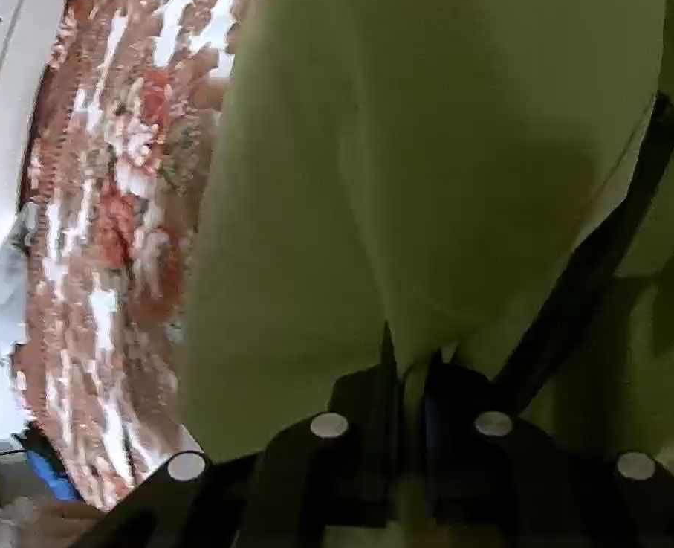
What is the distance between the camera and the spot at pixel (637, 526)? 4.7 cm
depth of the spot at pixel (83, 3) 75.5 cm
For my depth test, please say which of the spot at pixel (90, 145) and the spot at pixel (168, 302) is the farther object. the spot at pixel (90, 145)
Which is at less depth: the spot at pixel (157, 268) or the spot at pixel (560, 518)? the spot at pixel (560, 518)
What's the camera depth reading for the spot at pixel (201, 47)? 43.2 cm
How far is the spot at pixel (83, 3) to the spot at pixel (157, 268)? 73.0 cm
